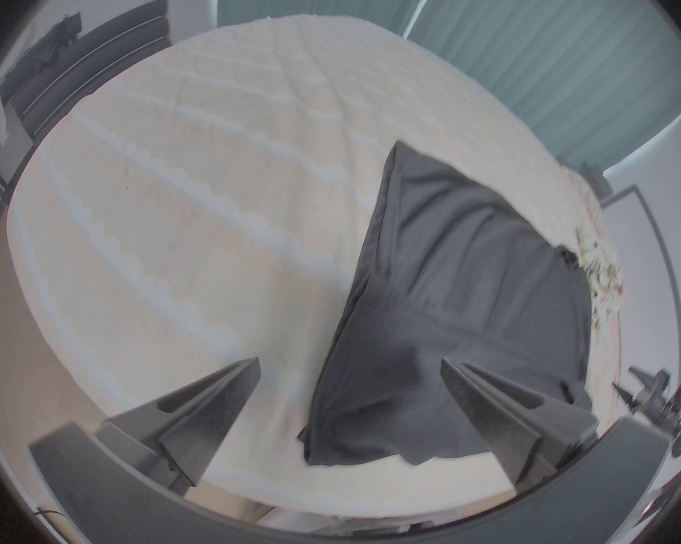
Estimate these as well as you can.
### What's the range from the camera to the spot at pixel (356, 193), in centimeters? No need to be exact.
17 cm

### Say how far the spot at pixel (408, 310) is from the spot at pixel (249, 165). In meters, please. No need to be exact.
0.18 m

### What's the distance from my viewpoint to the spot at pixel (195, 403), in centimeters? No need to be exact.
5 cm

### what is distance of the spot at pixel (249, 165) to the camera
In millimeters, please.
151 mm

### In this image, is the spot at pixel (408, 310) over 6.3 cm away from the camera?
yes

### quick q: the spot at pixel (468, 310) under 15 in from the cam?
yes

